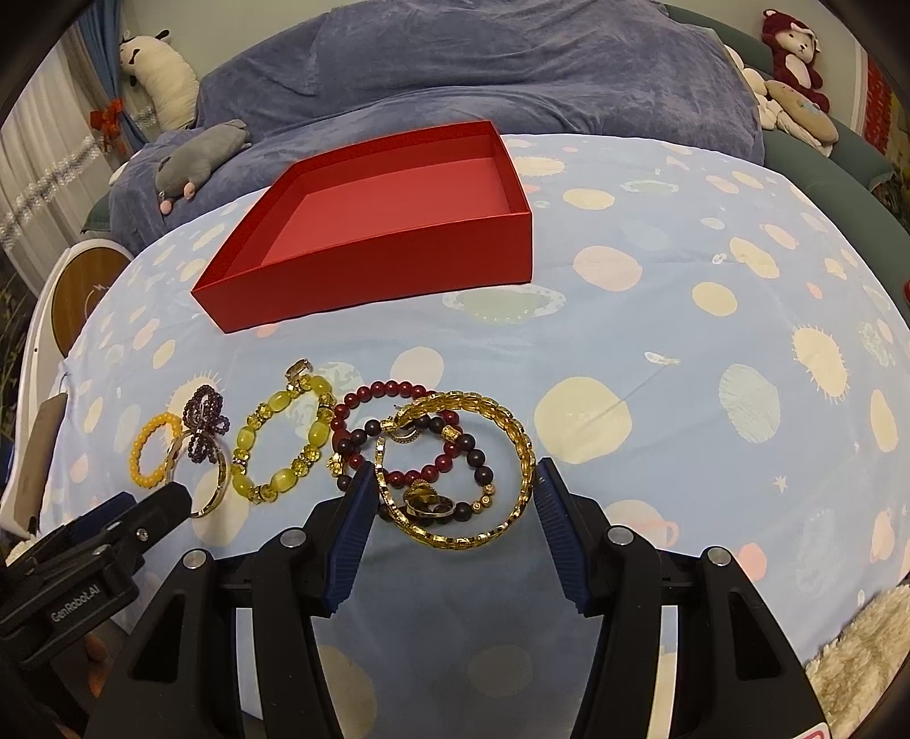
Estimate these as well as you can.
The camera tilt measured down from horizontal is 53 deg.
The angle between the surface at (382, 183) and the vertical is 87 deg.
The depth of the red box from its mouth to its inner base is 1.9 inches.
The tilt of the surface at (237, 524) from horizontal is 0 deg.
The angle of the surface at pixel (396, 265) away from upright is 1 deg.
